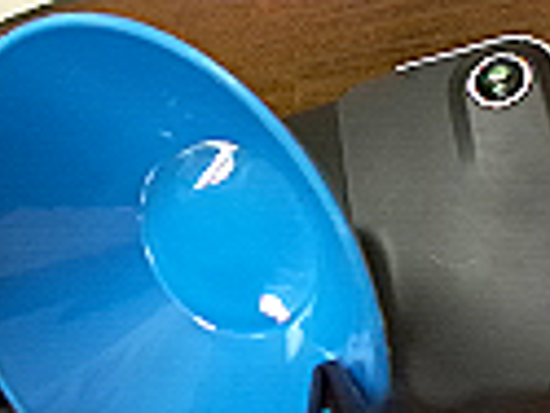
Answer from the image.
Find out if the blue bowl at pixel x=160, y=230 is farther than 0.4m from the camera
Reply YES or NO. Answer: NO
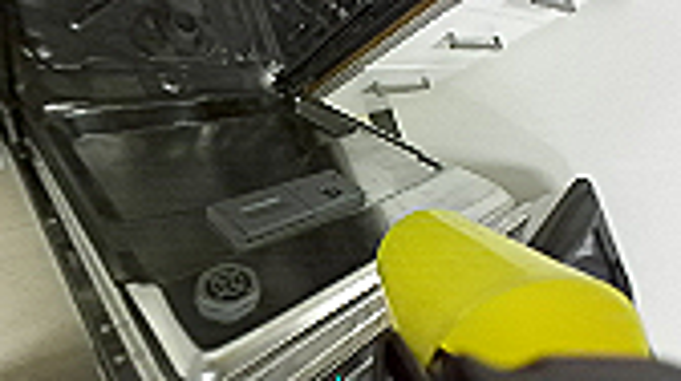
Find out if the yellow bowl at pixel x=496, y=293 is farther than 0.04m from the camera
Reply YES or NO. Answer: YES
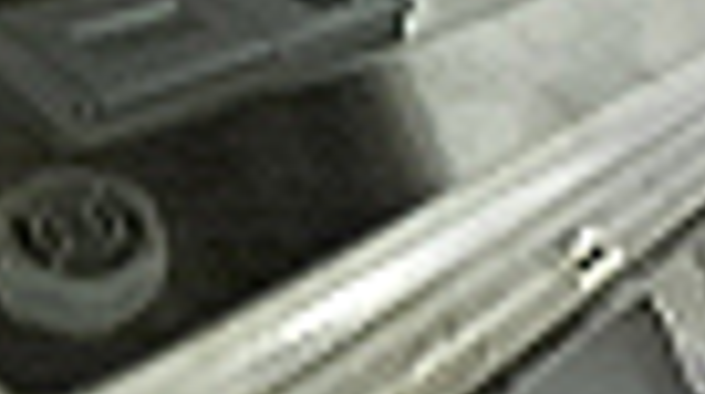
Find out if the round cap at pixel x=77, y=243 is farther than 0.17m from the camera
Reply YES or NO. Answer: YES
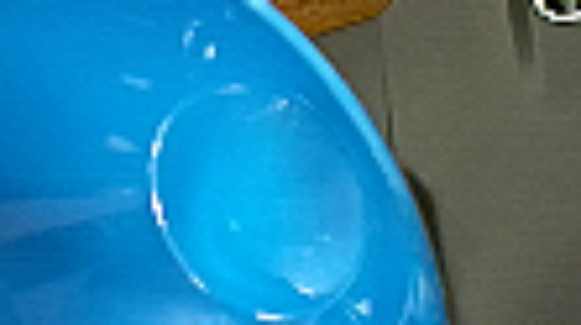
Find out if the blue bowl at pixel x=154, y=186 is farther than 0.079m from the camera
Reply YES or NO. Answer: YES
